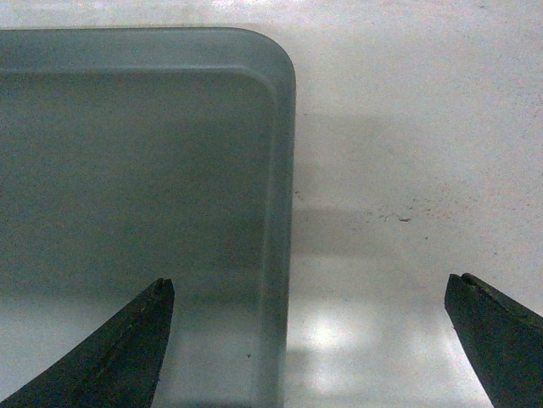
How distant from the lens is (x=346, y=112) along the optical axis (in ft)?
0.49

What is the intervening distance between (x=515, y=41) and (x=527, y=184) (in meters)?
0.08

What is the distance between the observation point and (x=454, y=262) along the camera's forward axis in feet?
0.41

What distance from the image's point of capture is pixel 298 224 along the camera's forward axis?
5.12 inches

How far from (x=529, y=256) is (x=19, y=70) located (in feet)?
0.80

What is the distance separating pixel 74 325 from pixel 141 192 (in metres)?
0.06

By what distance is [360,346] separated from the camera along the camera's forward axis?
111 mm

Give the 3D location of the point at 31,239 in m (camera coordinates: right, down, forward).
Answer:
(-0.097, 0.012, 0.132)

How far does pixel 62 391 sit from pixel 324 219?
0.319 feet

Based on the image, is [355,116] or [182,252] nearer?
[182,252]

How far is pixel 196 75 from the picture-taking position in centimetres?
16.4

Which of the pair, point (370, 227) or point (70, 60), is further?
point (70, 60)

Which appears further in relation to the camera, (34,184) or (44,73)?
(44,73)

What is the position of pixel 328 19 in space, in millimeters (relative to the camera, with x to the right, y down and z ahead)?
(26, -100, 177)

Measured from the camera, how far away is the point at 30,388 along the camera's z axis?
0.203 ft

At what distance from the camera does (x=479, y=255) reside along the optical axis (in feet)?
0.41

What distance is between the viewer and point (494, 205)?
13.6 centimetres
